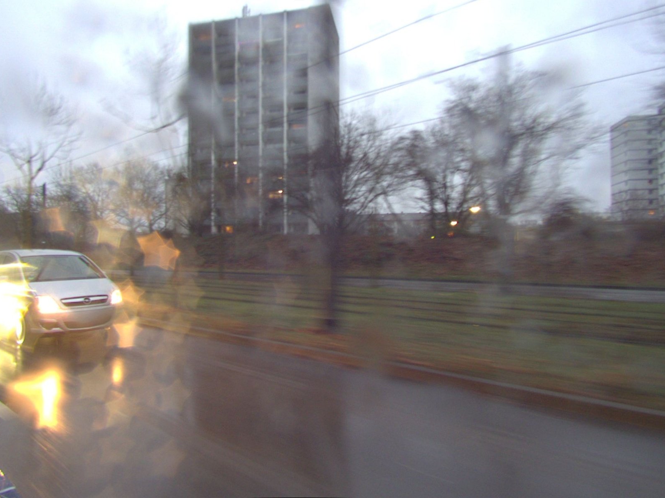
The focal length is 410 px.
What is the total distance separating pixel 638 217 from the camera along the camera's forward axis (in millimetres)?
23917

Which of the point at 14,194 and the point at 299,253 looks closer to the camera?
the point at 299,253

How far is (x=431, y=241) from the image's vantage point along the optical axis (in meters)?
29.9

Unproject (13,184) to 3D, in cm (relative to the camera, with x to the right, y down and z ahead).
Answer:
(-3235, -636, 3975)

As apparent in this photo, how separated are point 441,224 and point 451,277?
29.7 feet

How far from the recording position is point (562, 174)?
78.9 feet

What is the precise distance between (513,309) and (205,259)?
1386 inches

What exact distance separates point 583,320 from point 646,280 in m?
15.2

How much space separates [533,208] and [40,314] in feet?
78.2

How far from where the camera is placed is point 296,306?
34.9ft

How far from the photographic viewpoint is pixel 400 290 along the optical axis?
16.2m

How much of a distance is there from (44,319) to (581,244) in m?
25.6

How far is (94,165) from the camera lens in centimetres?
5238

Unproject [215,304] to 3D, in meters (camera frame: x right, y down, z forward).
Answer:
(-3.18, 1.47, 11.01)

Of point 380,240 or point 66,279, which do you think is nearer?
point 66,279

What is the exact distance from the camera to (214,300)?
12094mm

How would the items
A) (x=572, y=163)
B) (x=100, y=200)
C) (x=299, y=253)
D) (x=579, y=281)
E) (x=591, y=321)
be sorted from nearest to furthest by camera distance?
1. (x=591, y=321)
2. (x=579, y=281)
3. (x=572, y=163)
4. (x=299, y=253)
5. (x=100, y=200)

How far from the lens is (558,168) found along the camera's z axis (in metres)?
23.8

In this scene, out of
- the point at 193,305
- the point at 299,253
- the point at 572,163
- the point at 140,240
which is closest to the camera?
the point at 193,305

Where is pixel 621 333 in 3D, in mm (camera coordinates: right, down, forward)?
(4485, 1286, 6824)

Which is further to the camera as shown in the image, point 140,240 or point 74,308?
point 140,240

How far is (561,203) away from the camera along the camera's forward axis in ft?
86.5

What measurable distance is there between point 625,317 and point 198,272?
32.6 meters
